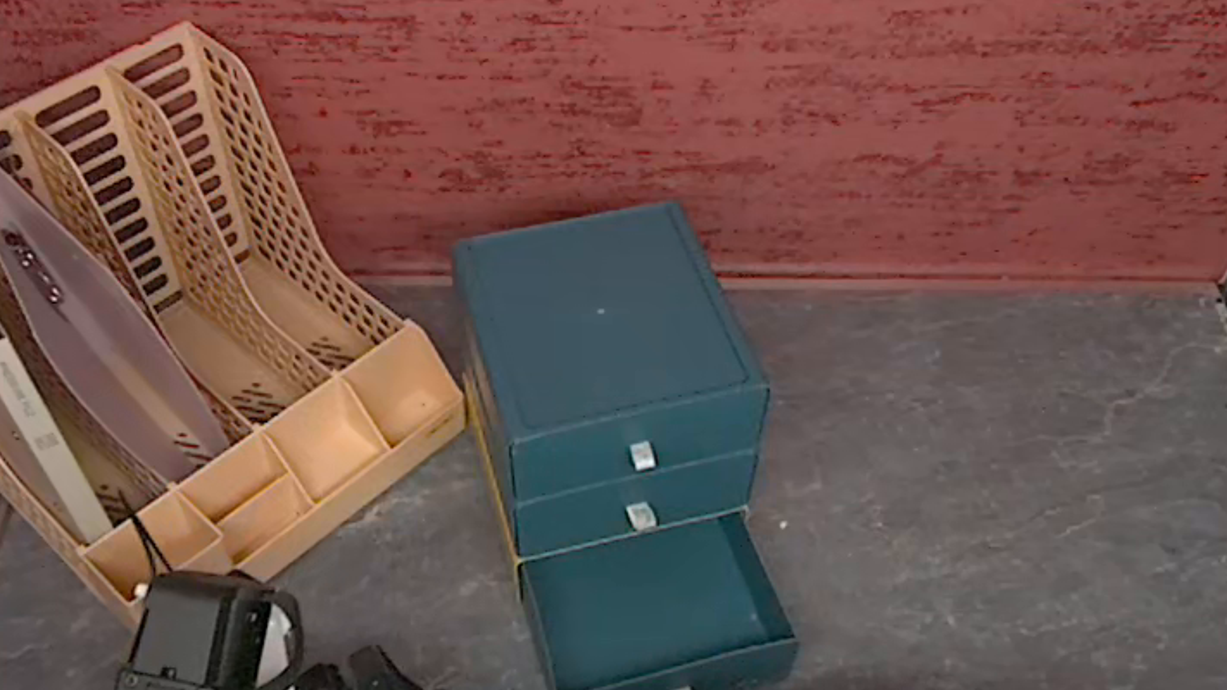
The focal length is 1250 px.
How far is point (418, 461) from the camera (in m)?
1.080
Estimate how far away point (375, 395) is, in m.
1.054
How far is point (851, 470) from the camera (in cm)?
110.4
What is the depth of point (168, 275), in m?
1.177
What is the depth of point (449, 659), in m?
0.981
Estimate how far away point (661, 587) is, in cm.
100.5
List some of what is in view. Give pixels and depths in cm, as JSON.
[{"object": "white beige paper folder", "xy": [42, 421], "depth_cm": 83.1}, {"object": "grey translucent folder", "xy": [164, 414], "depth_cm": 113.2}]
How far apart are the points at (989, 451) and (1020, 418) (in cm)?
5.3
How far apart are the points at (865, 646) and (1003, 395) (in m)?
0.305
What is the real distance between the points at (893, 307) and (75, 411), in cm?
75.5
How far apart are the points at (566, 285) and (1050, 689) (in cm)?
48.6
